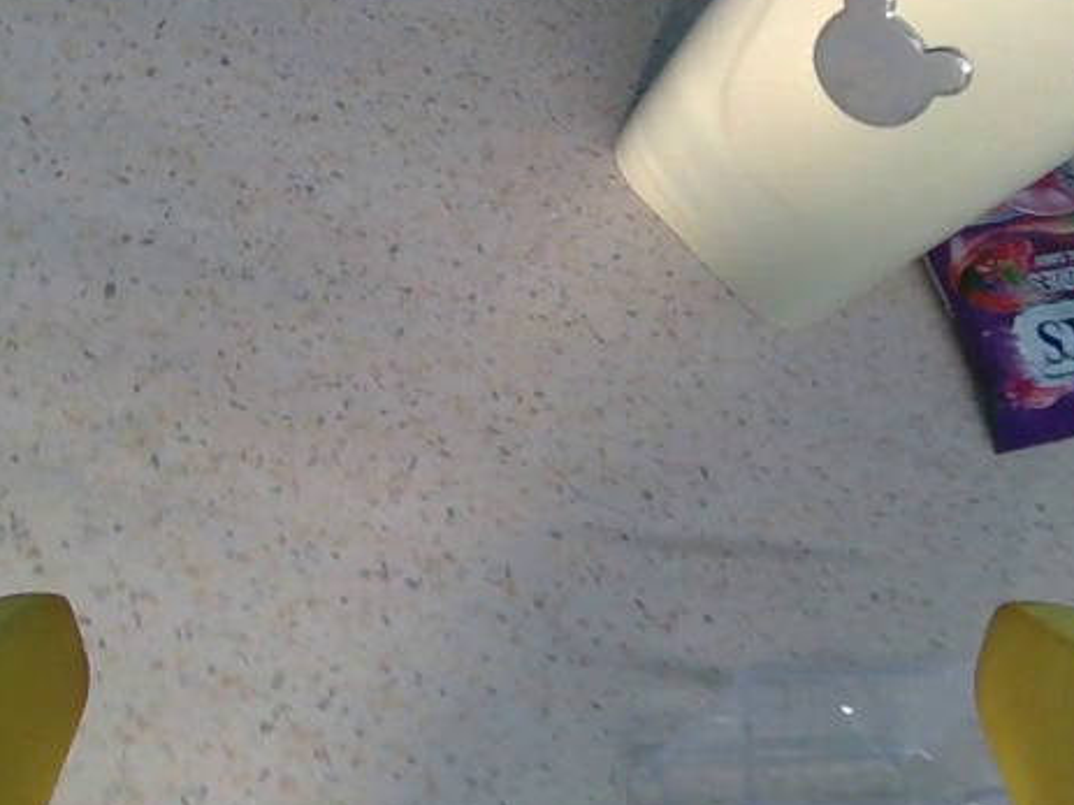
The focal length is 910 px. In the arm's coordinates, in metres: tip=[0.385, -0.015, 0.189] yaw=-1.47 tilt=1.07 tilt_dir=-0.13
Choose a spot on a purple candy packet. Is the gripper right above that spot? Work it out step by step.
Purple candy packet: at (1063, 351)
Going straight down, the gripper lands at: (262, 776)
Offset right in the image ≈ 0.319 m
Offset up in the image ≈ 0.180 m
Image right, in the arm's axes = (cos(yaw), sin(yaw)) = (cos(-1.47), sin(-1.47)) = (0.101, -0.995)
Image up, in the arm's axes = (-sin(yaw), cos(yaw)) = (0.995, 0.101)
Move = offset right * image right + offset up * image up = 0.319 * (0.101, -0.995) + 0.180 * (0.995, 0.101) = (0.211, -0.299) m
New position = tip + move = (0.385, -0.015) + (0.211, -0.299) = (0.596, -0.314) m
Length of the move = sqrt(0.211^2 + (-0.299)^2) = 0.366 m
Lined up (within 0.02 m)? 0.366 >= 0.02, so no
